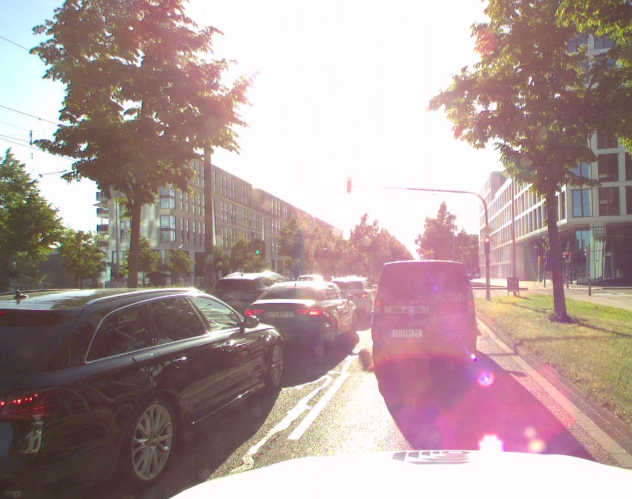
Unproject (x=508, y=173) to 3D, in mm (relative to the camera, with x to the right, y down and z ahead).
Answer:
(6303, -2471, 14465)

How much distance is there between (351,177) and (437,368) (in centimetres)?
1718

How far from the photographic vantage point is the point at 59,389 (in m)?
3.20

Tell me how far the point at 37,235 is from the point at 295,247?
4510cm

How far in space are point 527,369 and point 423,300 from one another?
6.52ft

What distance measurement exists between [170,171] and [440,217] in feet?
180

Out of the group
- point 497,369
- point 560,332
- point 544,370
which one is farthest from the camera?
point 560,332

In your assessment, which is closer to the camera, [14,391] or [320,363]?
[14,391]

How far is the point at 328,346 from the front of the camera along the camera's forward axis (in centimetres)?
978

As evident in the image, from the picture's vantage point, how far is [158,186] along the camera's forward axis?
666 inches

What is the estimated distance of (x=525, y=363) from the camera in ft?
24.6

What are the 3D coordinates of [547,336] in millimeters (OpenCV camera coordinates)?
(4894, 1807, 9084)

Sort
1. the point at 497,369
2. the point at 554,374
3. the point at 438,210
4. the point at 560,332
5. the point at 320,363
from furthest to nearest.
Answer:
the point at 438,210, the point at 560,332, the point at 320,363, the point at 497,369, the point at 554,374

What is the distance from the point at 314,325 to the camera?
363 inches

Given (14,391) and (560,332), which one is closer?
(14,391)

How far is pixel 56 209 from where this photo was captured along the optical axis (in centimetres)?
2829

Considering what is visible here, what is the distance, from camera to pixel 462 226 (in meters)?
66.8

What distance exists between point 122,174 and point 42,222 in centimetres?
1251

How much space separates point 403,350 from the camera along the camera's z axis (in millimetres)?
7358

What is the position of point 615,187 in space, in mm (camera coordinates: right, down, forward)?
(30427, -6339, 42720)

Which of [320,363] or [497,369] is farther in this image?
[320,363]

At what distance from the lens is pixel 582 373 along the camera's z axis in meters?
5.64

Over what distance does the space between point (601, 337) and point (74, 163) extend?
13.9 meters
